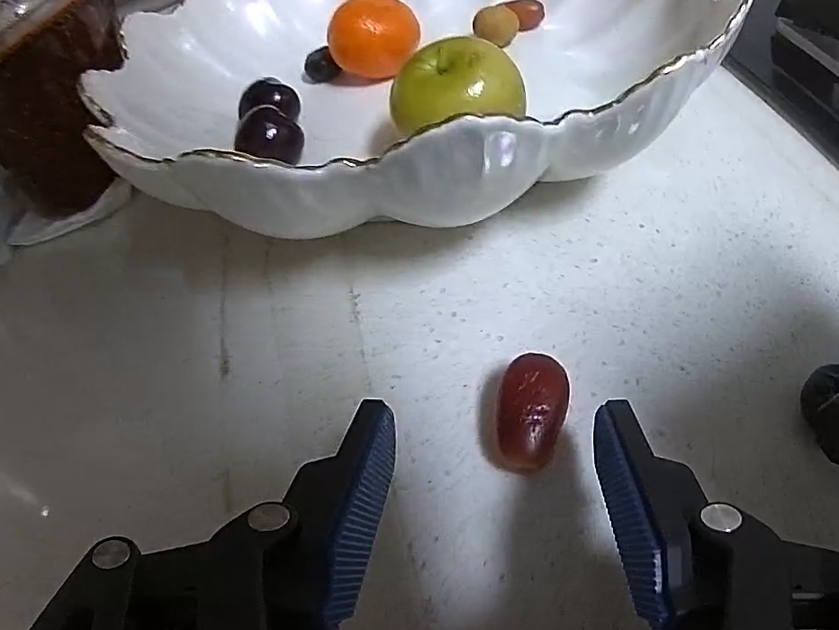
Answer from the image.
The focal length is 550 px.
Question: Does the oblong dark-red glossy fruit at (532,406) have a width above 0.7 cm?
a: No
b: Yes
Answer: b: Yes

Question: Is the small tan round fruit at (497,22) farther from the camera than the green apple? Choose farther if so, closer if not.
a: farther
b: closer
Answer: a: farther

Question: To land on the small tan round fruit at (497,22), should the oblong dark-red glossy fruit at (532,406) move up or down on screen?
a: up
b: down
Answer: a: up

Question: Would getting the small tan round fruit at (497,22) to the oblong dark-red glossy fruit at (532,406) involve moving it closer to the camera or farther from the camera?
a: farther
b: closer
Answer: b: closer

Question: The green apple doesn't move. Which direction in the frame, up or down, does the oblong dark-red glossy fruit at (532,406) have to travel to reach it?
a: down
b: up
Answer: b: up

